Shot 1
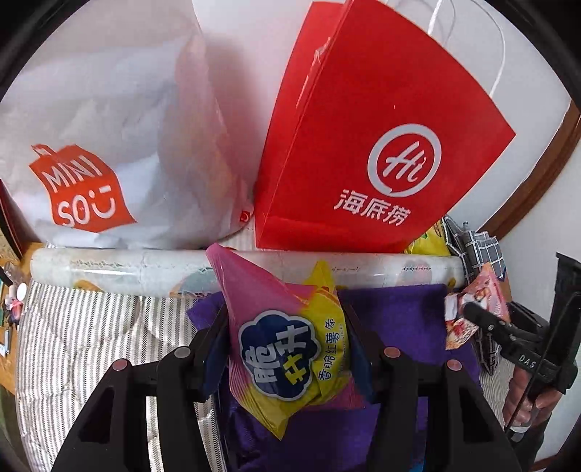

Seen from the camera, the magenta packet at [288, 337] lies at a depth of 0.081 metres.
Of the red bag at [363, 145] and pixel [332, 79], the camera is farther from the red bag at [363, 145].
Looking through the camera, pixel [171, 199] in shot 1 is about 0.144 metres away.
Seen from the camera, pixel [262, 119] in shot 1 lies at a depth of 0.229 metres.
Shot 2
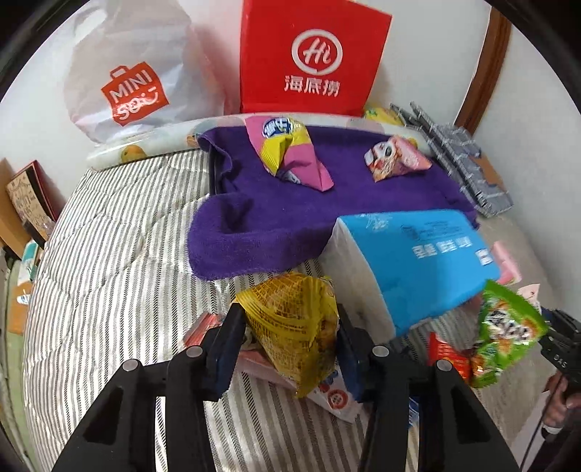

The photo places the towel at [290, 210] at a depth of 0.218 metres.
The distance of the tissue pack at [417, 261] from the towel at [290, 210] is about 0.131 metres.
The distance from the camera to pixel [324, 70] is 0.272 metres.
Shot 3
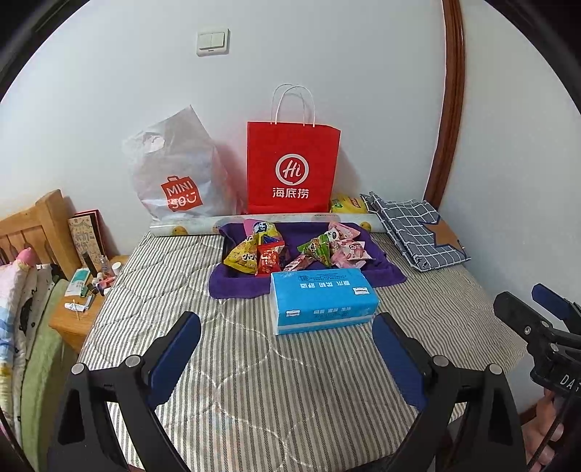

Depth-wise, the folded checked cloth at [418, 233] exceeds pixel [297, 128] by 0.097 metres.
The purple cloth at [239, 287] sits 0.363 metres from the camera.
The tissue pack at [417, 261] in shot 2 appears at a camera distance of 0.124 metres.
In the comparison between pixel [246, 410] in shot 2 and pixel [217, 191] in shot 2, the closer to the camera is pixel [246, 410] in shot 2.
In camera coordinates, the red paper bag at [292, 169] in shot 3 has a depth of 0.540 metres.
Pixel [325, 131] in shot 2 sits 0.301 metres from the camera.
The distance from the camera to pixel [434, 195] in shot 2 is 0.270 metres.
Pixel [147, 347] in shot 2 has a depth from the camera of 0.127 metres.
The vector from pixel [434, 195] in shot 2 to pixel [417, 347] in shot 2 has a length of 0.232 metres.
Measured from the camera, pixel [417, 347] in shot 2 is 0.147 metres away.
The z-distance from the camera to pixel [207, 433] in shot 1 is 0.130 metres.
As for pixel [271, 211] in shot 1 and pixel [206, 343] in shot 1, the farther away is pixel [271, 211] in shot 1.
